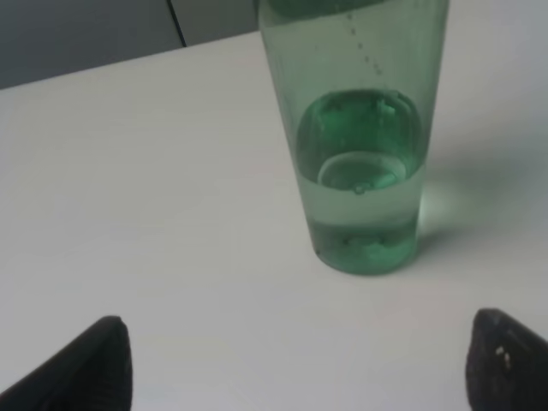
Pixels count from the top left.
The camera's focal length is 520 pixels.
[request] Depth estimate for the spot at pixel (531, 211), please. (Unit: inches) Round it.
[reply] 11
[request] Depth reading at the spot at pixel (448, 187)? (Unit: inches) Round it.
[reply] 11
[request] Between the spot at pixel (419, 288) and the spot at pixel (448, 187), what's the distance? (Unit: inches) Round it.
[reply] 3
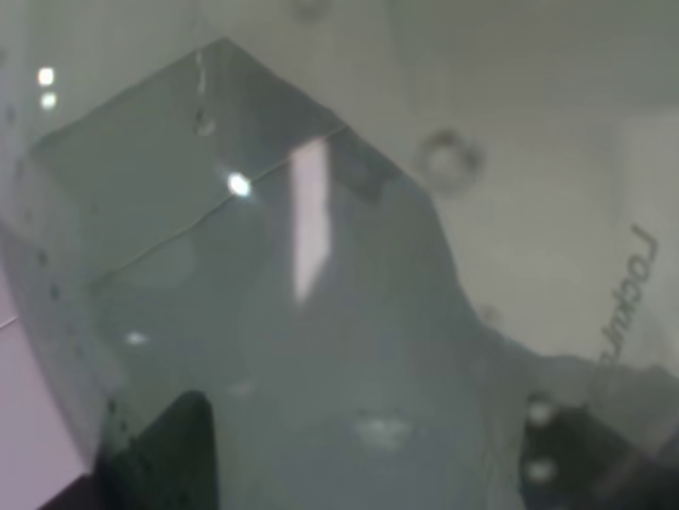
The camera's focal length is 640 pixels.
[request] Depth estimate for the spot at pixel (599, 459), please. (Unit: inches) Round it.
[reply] 4
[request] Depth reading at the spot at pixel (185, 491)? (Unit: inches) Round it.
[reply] 4
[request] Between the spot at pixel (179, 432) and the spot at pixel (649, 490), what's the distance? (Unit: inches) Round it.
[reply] 3
